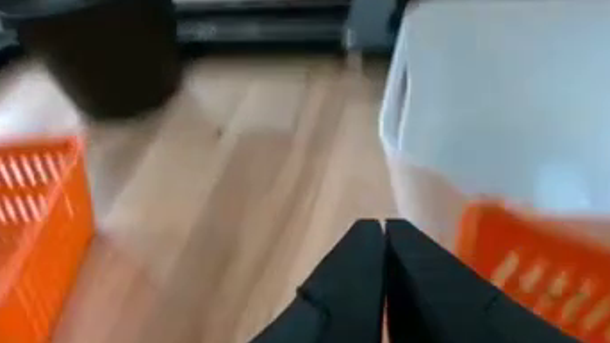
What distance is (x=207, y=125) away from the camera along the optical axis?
15.63 inches

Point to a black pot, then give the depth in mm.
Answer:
(93,18), 356 mm

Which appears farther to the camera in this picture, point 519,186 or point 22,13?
point 22,13

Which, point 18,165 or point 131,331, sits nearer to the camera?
point 131,331

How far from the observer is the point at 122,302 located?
0.977 feet

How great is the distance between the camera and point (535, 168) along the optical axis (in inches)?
12.02

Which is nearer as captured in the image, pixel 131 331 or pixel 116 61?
pixel 131 331

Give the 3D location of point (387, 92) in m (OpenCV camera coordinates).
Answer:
(0.037, -0.035, 0.252)

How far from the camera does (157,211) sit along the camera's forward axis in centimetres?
34.3

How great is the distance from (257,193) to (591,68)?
19.4 cm

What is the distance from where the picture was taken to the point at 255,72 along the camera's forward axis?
43.8cm

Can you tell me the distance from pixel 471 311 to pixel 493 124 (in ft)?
0.831

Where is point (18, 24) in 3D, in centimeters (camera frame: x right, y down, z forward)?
(-17.3, -8.9, 35.5)

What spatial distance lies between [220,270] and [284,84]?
0.165 m

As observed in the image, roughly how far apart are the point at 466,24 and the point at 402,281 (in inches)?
9.31

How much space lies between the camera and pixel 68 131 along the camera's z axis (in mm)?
421

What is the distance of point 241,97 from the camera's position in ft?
1.366

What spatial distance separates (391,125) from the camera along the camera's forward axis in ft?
0.784
